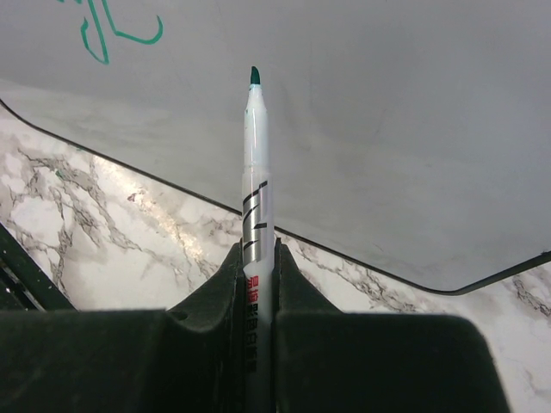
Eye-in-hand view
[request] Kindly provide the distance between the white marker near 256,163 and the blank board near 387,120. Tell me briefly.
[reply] Estimated: 21.4 cm.
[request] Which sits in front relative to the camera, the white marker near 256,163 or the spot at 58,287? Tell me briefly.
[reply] That would be the white marker near 256,163.
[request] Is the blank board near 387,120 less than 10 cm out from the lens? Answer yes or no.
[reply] No.
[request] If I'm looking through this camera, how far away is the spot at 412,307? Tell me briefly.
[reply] That's 27.4 cm.
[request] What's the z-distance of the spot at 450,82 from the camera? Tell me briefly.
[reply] Its depth is about 28.3 cm.
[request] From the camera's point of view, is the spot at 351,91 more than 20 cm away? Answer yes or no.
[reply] Yes.
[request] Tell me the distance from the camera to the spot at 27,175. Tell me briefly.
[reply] It's roughly 31.9 cm from the lens.
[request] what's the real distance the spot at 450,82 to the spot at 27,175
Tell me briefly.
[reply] They're about 39.3 cm apart.
